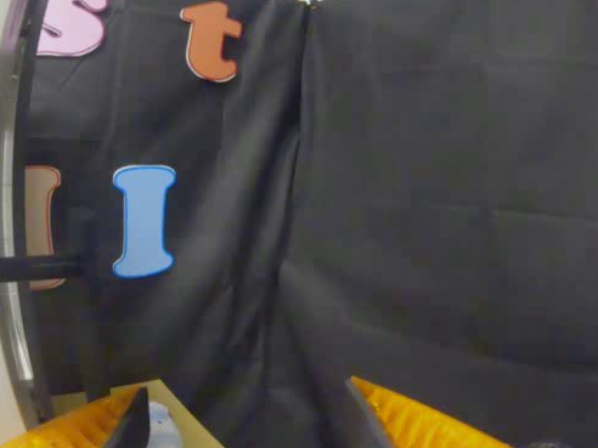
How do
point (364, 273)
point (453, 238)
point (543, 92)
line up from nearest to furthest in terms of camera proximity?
point (543, 92) → point (453, 238) → point (364, 273)

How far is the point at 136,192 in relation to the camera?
3.148 feet

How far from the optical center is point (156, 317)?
106.8 centimetres

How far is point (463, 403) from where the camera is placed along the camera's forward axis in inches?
32.23

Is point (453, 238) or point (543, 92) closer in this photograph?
point (543, 92)

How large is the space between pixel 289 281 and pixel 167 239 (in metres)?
0.40

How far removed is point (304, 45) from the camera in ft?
3.79

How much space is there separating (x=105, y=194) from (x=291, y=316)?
69.8 cm

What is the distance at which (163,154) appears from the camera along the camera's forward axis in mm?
987

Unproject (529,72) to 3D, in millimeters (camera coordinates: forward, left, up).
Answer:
(695, -506, 371)

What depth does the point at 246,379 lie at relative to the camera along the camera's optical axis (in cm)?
133.5

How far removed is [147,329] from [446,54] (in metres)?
1.16

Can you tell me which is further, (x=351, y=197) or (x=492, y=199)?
(x=351, y=197)

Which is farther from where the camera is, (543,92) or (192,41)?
(192,41)

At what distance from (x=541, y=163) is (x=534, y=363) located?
0.48m

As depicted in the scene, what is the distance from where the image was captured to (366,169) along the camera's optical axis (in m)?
1.02

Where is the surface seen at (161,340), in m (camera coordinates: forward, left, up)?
(1.082, 0.401, -0.398)

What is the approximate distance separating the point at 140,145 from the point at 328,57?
0.62 meters

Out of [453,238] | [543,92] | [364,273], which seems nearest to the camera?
[543,92]

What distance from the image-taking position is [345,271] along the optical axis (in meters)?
1.07

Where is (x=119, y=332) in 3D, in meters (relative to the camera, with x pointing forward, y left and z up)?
(1.013, 0.503, -0.355)

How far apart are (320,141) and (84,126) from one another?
2.097 ft

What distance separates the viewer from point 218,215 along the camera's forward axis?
1.12m
